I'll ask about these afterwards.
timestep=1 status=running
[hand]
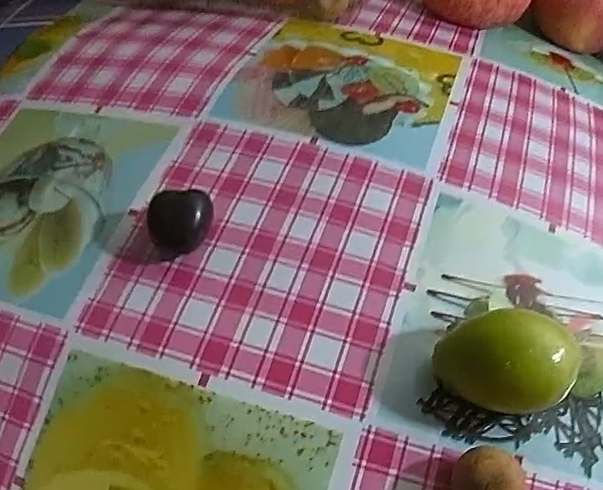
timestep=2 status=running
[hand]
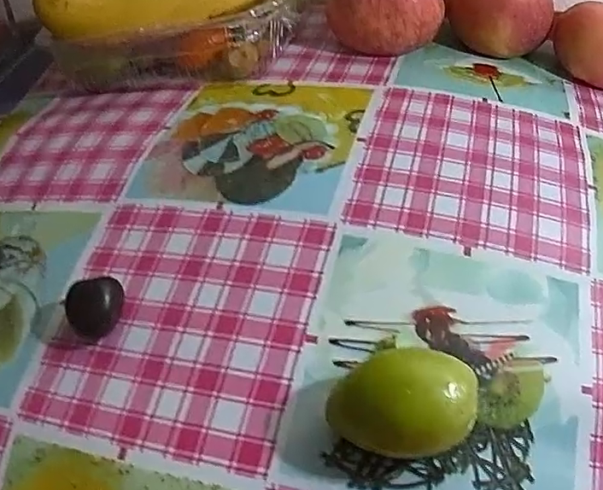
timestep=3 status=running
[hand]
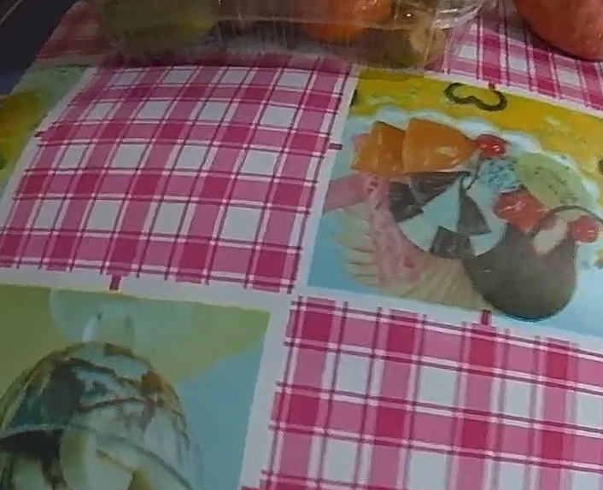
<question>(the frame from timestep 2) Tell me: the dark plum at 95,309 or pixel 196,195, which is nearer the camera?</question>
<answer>I'd say the dark plum at 95,309.</answer>
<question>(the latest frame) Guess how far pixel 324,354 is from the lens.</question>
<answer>It's 155 millimetres away.</answer>
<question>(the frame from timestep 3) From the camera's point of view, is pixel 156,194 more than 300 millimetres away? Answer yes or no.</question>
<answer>no</answer>
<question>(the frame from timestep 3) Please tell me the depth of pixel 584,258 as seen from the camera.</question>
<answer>That's 170 millimetres.</answer>
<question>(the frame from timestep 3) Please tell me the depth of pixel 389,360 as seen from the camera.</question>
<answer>153 millimetres.</answer>
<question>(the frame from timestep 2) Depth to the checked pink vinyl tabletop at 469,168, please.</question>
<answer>I'd estimate 268 millimetres.</answer>
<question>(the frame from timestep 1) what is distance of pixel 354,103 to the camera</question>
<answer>That's 274 millimetres.</answer>
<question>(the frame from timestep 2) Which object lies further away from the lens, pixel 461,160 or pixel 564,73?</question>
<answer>It's pixel 564,73.</answer>
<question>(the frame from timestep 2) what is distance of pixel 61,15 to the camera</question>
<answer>I'd say 313 millimetres.</answer>
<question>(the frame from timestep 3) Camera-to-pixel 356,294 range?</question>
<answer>I'd estimate 164 millimetres.</answer>
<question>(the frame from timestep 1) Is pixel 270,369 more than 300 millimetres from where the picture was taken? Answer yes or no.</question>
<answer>no</answer>
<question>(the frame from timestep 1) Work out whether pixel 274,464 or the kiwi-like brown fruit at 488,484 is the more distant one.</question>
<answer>It's pixel 274,464.</answer>
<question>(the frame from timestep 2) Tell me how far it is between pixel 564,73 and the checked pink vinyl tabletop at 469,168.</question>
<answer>Just about 157 millimetres.</answer>
